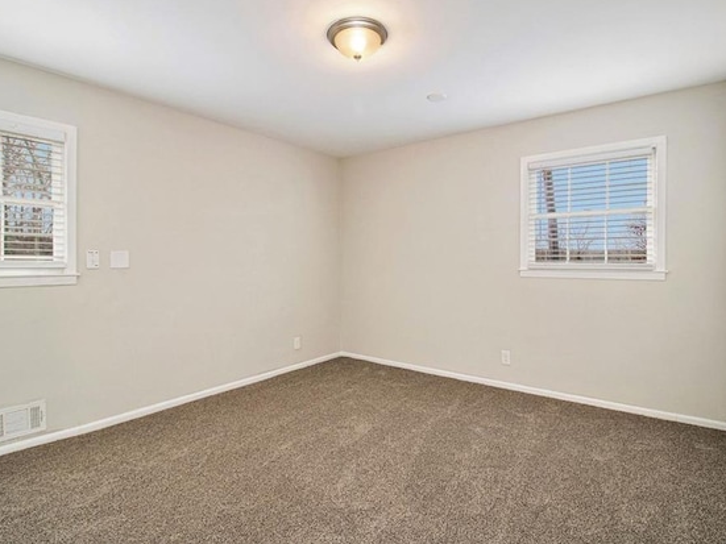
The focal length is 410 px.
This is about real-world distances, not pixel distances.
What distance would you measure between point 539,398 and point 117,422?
347 centimetres

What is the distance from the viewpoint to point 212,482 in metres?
2.29

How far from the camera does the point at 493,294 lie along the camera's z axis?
4.01 meters

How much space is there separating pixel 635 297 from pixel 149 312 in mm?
3908

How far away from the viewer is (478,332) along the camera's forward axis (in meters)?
4.12

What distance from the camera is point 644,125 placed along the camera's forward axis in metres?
3.23

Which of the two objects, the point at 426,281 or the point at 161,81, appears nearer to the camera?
the point at 161,81

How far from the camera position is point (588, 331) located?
3.51 m

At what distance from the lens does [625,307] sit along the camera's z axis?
10.9 feet

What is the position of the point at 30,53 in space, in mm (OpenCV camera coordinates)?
(-2057, -1355, 2552)

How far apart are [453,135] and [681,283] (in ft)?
7.75

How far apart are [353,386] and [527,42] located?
3119 millimetres

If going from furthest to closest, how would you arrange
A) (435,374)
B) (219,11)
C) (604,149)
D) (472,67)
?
(435,374)
(604,149)
(472,67)
(219,11)

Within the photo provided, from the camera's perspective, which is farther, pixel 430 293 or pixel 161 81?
pixel 430 293

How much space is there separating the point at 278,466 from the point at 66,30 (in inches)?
109

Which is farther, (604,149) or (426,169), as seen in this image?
(426,169)

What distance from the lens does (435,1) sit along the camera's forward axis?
205 centimetres

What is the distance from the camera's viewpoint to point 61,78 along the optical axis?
285cm

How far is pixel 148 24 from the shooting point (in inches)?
88.3

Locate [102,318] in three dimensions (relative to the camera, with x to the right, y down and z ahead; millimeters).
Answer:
(-1937, 343, 3063)

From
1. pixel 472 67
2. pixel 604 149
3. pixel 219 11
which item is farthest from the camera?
pixel 604 149

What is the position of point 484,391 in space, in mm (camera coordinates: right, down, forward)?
(1132, 1118, 3849)

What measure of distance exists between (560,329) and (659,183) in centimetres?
139
